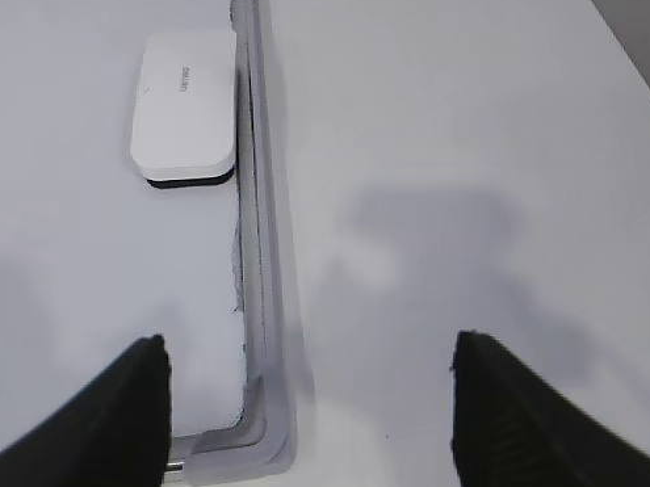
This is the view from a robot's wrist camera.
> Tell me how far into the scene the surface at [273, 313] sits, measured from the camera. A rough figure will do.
35 centimetres
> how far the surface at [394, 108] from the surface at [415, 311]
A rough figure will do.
16 centimetres
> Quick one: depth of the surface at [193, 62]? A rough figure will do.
42 centimetres
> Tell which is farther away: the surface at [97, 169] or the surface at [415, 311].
the surface at [97, 169]
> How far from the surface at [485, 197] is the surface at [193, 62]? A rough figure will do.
21 centimetres
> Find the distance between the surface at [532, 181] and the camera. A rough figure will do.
41 centimetres
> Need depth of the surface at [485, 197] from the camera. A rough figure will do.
40 centimetres
